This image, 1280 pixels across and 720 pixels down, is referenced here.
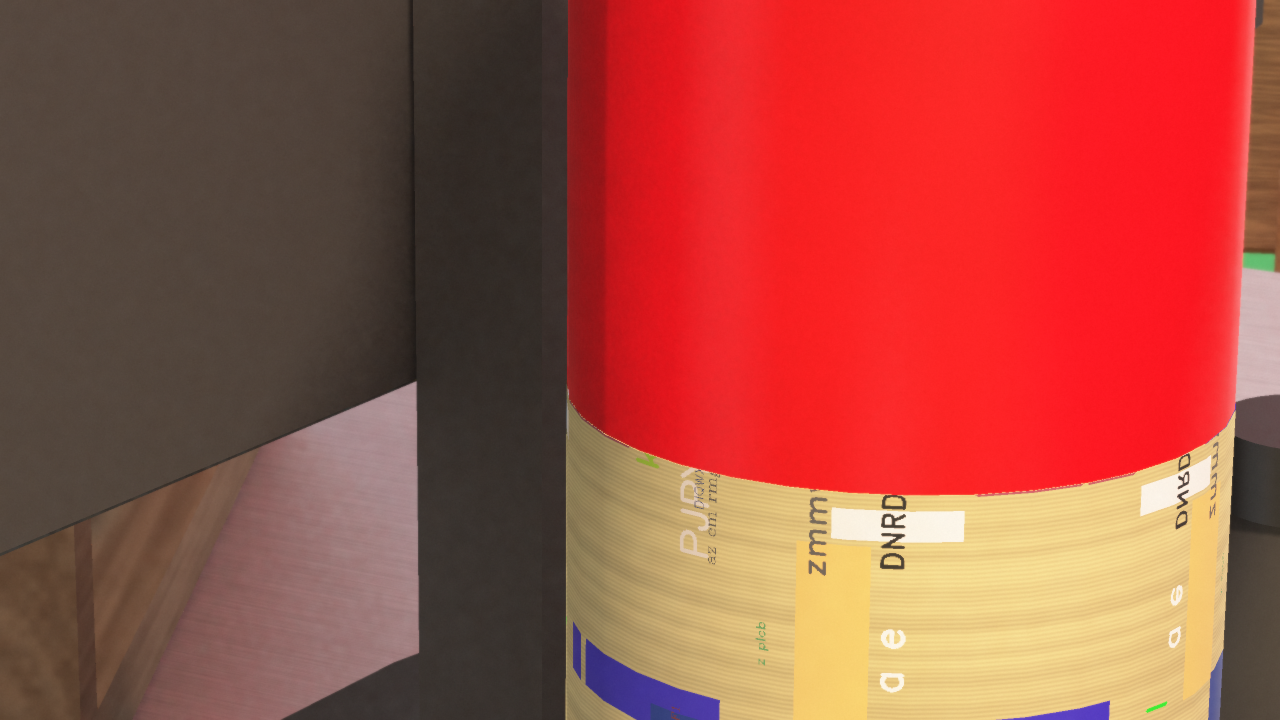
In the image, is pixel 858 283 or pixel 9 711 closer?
pixel 858 283

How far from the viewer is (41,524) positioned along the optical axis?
61.4 cm

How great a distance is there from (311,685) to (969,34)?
1.324 ft

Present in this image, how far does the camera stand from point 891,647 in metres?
0.52

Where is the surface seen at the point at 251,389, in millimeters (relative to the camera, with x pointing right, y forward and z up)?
(-60, 652, -5)

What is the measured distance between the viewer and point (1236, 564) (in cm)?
66.3

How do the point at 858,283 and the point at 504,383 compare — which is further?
the point at 504,383

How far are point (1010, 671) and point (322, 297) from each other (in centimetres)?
17.9

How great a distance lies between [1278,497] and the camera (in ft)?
2.15

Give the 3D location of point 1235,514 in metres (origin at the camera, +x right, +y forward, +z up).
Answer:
(0.094, 0.663, -0.024)

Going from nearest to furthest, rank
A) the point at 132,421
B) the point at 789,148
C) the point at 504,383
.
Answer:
the point at 789,148 < the point at 132,421 < the point at 504,383

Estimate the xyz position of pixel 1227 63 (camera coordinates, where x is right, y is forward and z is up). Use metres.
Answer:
(0.073, 0.518, 0.037)

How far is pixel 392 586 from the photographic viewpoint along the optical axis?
0.93 metres

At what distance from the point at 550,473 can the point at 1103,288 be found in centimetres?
18.5

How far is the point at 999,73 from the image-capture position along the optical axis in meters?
0.50

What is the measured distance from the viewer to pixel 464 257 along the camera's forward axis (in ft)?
2.21

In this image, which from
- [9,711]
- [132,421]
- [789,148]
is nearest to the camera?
[789,148]

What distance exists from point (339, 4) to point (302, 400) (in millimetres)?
63

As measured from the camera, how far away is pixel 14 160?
595mm

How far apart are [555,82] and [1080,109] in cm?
17.3

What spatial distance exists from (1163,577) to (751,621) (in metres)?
0.05

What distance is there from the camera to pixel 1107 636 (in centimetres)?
52.5
